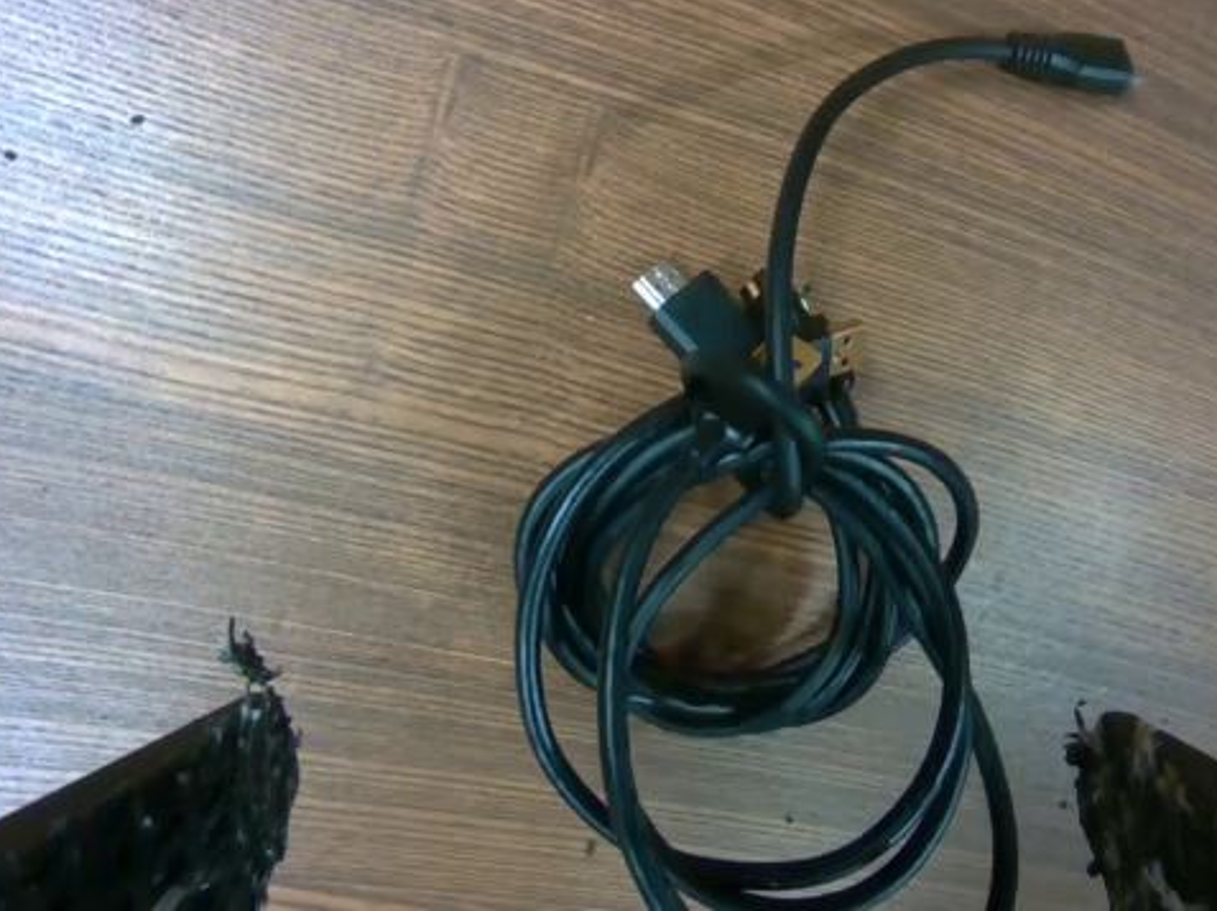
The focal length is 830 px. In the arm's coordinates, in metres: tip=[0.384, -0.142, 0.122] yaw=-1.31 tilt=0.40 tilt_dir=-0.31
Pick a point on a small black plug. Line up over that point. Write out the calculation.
Small black plug: pixel (1075, 59)
Spot straight below the gripper: (598, 548)
Error right in the picture ≈ 0.133 m
Error up in the picture ≈ 0.126 m
Picture right, in the arm's axes = (cos(yaw), sin(yaw)) = (cos(-1.31), sin(-1.31)) = (0.258, -0.966)
Picture up, in the arm's axes = (-sin(yaw), cos(yaw)) = (0.966, 0.258)
Move = error right × picture right + error up × picture up = 0.133 × (0.258, -0.966) + 0.126 × (0.966, 0.258) = (0.156, -0.096) m
Goal = tip + move = (0.384, -0.142) + (0.156, -0.096) = (0.540, -0.238) m
Distance to move = √(0.156² + (-0.096)²) = 0.183 m
Lined up before moving (within 0.02 m)? 0.183 ≥ 0.02, so no
